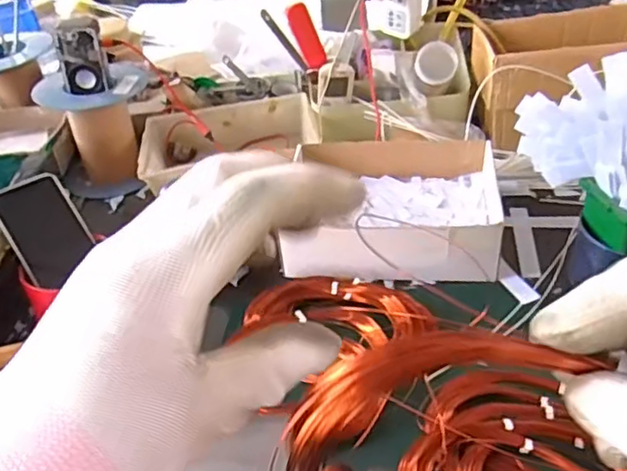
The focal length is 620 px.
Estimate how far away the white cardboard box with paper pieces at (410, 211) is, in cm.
75.0
